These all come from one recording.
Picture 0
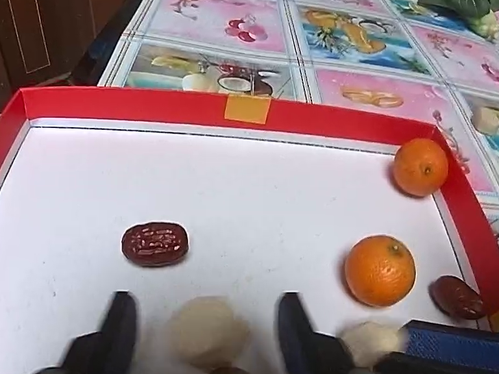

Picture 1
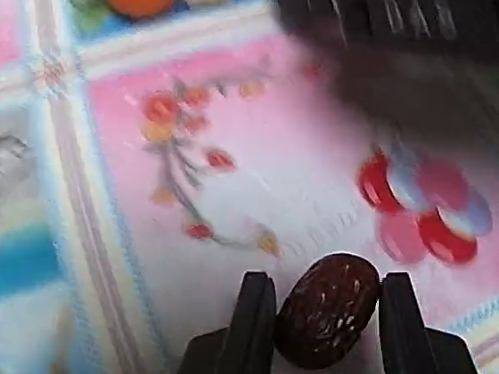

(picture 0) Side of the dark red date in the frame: left.
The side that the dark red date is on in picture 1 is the right.
